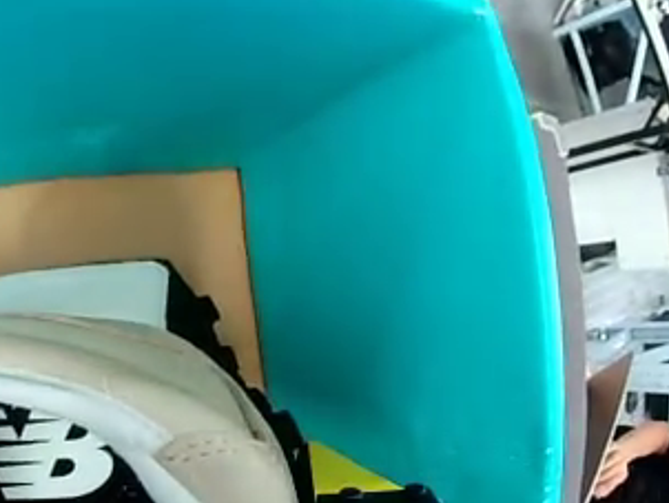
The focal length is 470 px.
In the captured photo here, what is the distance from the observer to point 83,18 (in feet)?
0.216

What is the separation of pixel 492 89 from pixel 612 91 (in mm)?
2834

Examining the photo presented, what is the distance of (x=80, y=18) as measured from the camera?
65 mm

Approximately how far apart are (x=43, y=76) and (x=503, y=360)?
0.117 meters

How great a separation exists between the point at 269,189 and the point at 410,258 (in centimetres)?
7.7

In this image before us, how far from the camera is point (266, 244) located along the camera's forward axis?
0.182 meters

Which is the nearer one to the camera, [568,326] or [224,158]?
[224,158]

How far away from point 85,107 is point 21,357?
70 millimetres

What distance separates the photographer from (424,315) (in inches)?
4.58

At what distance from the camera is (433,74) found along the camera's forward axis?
103mm

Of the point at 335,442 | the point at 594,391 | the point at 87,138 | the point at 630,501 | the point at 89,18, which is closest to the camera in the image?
the point at 89,18

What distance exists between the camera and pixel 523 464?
0.304ft

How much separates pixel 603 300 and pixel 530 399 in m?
2.425

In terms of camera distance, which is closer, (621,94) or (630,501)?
(630,501)

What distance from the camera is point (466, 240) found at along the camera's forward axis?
0.337 feet

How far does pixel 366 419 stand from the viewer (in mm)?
141

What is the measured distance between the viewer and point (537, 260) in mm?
89

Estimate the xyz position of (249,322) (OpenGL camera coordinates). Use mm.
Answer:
(-36, -30, -194)

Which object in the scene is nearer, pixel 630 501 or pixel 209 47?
pixel 209 47

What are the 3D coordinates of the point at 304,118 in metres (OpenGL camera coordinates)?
(-0.009, 0.043, -0.146)

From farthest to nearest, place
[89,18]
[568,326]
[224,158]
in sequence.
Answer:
1. [568,326]
2. [224,158]
3. [89,18]

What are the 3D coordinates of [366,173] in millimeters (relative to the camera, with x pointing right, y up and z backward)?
(9, 21, -128)

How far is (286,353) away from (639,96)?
2.528 m
